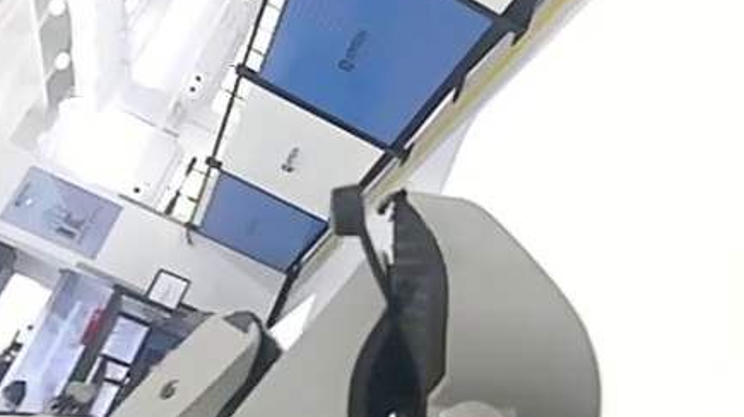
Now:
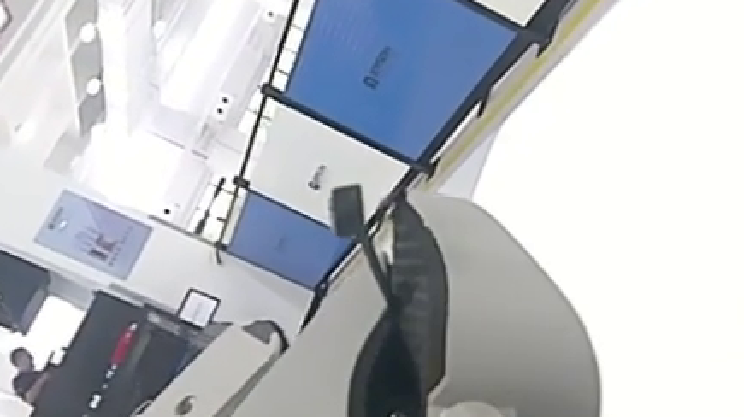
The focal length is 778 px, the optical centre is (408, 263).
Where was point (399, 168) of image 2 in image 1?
[372, 152]
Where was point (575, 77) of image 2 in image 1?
[553, 67]
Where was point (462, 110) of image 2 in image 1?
[436, 96]
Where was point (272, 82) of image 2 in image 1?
[247, 62]
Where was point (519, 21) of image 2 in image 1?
[495, 9]
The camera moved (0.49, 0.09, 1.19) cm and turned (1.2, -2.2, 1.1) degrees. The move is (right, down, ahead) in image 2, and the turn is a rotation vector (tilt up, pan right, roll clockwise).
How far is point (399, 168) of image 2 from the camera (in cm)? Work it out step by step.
Match in image 1: (372, 152)
Lens distortion: small
Corrected for the turn = (372, 152) rotated by (-1.2, 2.2, -1.1) degrees = (400, 169)
Parallax in x = 400 − 399 = 1 px, too small to triangulate
Depth ≈ 438.0 cm
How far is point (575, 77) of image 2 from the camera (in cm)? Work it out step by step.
Match in image 1: (553, 67)
Lens distortion: small
Corrected for the turn = (553, 67) rotated by (-1.2, 2.2, -1.1) degrees = (580, 80)
Parallax in x = 580 − 575 = 5 px, too small to triangulate
Depth ≈ 57.6 cm
